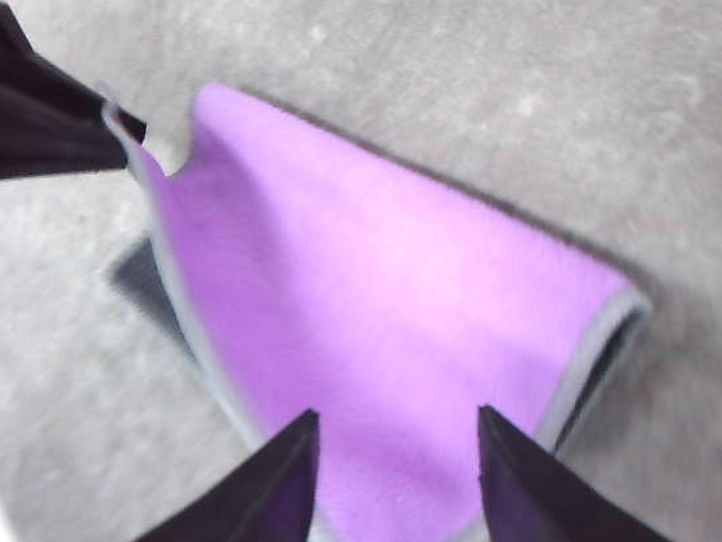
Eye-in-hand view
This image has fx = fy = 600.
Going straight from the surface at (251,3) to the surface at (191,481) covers 246 millimetres.
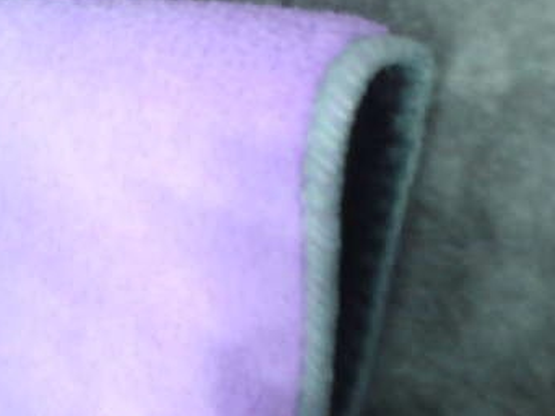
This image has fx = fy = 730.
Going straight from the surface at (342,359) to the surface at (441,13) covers 54 millimetres.
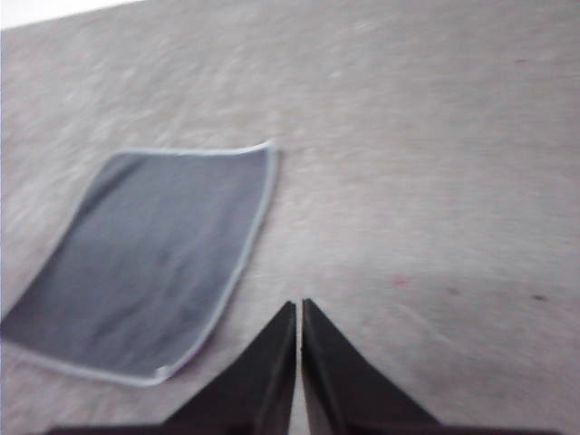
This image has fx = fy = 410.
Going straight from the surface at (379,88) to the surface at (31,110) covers 543 millimetres.
